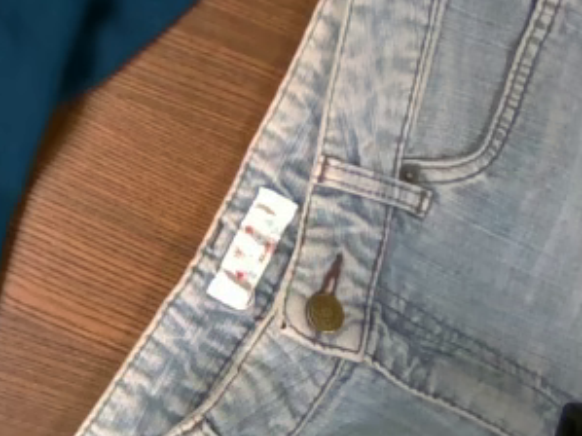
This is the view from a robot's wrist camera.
(1) Compared with the spot at pixel (551, 248), is the spot at pixel (121, 199) closer to the camera?
Solution: yep
(2) Give me the range from the camera to the spot at pixel (475, 180).
Solution: 0.289 m
(3) Is the spot at pixel (384, 339) in excess of 0.11 m from the lens?
Solution: yep
(4) How far away does the spot at pixel (510, 220) sit from the point where this was shot?
Solution: 0.295 m
(5) Please tell me the depth of the spot at pixel (501, 427) as seen from the camera.
Solution: 0.301 m
(6) how far away is the spot at pixel (413, 361) from the camera in this shot
Solution: 0.291 m
